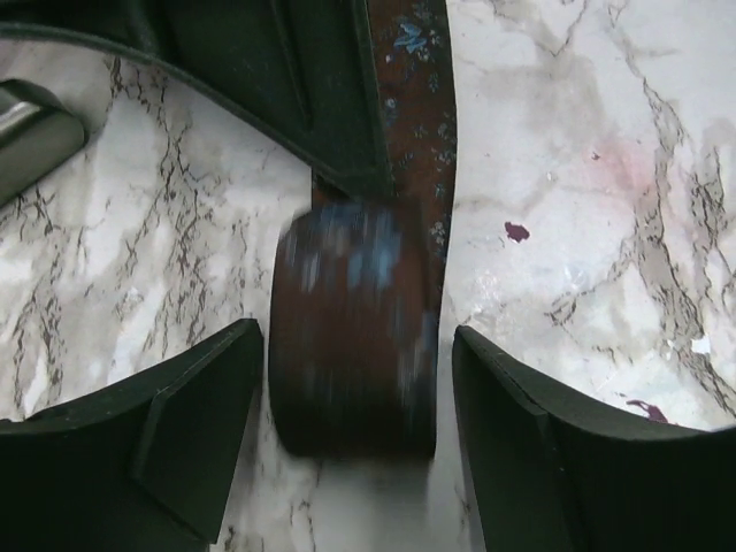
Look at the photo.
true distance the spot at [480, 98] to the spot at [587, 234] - 71 mm.
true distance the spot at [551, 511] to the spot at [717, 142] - 192 mm.
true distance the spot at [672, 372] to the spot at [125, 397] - 168 mm.
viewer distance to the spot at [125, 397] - 84 mm.
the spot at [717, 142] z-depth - 186 mm.
